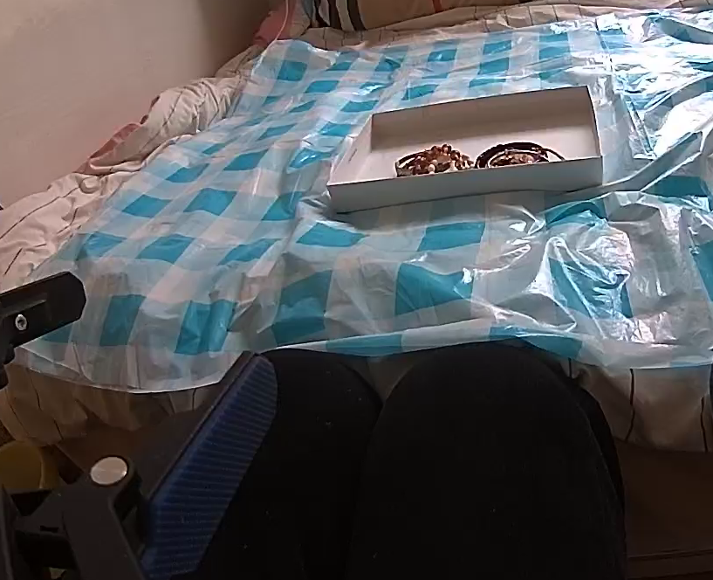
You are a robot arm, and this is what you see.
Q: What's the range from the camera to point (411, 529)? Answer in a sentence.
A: It's about 23 cm away.
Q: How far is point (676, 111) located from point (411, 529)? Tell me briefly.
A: ~53 cm
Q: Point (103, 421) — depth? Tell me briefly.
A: Approximately 54 cm.
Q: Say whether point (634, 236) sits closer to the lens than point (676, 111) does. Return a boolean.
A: True
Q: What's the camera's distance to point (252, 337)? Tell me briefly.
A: Somewhere near 45 cm.
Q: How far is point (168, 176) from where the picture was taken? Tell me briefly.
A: Around 79 cm.
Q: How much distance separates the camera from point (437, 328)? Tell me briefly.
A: 34 cm from the camera.
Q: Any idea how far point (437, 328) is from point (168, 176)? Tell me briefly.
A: Just about 60 cm.
